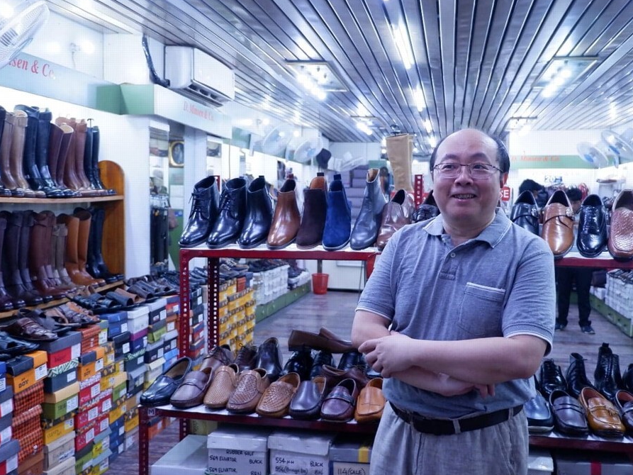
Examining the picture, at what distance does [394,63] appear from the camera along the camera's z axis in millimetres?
6336

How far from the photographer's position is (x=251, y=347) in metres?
2.90

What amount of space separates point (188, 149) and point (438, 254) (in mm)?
5383

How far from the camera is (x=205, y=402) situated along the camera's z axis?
229 centimetres

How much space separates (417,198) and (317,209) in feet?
2.12

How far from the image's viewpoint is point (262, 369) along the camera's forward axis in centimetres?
252

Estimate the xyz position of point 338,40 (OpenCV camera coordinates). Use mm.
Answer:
(216, -1914, 5379)

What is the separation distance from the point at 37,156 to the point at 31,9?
1.52 m

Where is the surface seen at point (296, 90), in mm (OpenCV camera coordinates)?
(-279, -2114, 8010)

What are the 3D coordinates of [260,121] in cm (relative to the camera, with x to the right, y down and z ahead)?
(-99, -206, 994)

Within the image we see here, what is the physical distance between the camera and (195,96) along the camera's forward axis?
6216mm

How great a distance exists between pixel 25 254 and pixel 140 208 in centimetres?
132

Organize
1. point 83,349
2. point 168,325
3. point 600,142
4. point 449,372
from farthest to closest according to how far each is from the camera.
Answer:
point 600,142
point 168,325
point 83,349
point 449,372

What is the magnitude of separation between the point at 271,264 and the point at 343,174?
3.71 m

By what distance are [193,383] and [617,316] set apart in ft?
21.7

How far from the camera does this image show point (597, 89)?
24.1ft

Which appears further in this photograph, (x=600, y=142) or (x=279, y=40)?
(x=600, y=142)

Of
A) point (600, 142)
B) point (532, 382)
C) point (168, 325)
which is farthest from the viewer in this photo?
point (600, 142)

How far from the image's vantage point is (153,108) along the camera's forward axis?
200 inches

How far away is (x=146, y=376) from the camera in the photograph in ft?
13.1

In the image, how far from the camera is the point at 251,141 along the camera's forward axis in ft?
30.2

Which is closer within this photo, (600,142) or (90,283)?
(90,283)

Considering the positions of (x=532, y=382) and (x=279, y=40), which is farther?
(x=279, y=40)
